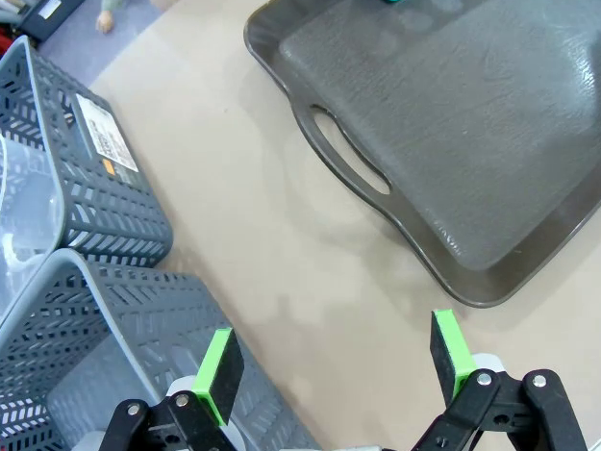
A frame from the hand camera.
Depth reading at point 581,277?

7.9in.

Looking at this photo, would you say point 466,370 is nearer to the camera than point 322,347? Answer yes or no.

Yes.

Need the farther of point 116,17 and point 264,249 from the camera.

Point 116,17.

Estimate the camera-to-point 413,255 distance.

9.2in.

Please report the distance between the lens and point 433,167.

9.2in.

